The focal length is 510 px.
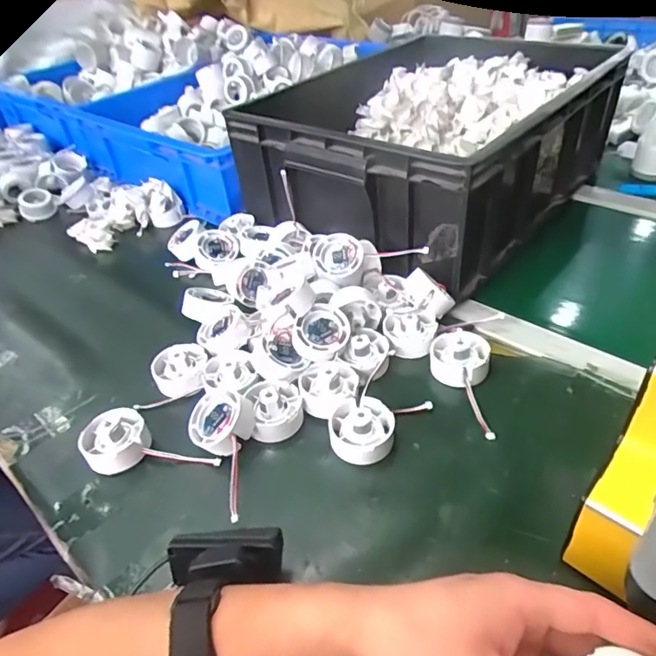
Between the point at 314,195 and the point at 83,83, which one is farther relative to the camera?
the point at 83,83

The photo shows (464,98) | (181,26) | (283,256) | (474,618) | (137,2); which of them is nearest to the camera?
(474,618)

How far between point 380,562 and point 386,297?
0.929 ft

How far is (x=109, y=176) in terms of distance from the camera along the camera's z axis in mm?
901

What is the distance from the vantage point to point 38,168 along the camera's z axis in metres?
0.902

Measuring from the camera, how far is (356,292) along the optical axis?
53.5 centimetres

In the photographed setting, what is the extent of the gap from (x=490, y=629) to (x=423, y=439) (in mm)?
203

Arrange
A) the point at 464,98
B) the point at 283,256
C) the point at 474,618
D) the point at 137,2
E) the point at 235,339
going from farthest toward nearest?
the point at 137,2 > the point at 464,98 > the point at 283,256 > the point at 235,339 > the point at 474,618

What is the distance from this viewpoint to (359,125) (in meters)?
0.781

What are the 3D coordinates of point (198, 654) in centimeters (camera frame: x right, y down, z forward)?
(-6.7, 16.9, 26.5)

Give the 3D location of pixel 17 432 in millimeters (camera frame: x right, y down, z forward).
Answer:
(-291, 98, 482)

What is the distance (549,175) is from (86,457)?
0.628m

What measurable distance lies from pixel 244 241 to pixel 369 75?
1.165 feet

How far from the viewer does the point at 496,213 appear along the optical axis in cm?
56.8

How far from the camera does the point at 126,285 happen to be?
2.719 ft

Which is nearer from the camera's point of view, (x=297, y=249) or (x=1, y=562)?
(x=297, y=249)

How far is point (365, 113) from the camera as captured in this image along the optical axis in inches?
30.63

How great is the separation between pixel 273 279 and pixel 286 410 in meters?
0.167

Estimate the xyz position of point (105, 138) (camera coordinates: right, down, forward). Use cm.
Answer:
(-37.4, -31.9, 86.1)

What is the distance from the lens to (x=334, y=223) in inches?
24.46

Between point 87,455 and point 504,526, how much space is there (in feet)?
1.114

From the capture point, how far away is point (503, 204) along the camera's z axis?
57.0cm

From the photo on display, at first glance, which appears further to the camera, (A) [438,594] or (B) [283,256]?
(B) [283,256]
